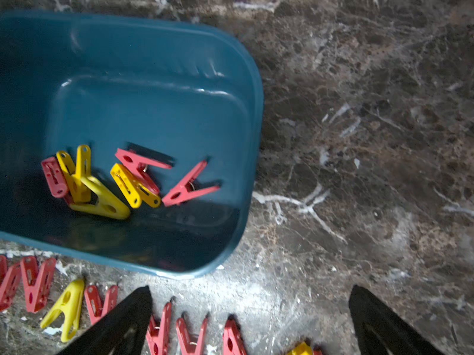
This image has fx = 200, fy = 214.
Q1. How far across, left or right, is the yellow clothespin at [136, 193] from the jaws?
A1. Left 0.104 m.

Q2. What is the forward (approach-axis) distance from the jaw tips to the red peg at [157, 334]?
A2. 0.054 m.

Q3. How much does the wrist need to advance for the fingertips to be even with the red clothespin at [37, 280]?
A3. 0.082 m.

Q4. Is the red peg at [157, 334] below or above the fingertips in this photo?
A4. Below.

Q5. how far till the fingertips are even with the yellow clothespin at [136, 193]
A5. 0.095 m.

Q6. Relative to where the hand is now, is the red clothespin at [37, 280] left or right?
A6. Left.

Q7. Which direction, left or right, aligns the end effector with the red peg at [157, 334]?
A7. Left.

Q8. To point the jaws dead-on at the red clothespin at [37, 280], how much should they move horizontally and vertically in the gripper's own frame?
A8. Left 0.228 m, down 0.095 m.

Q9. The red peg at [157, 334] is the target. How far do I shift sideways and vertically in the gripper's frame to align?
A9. Left 0.093 m, down 0.132 m.

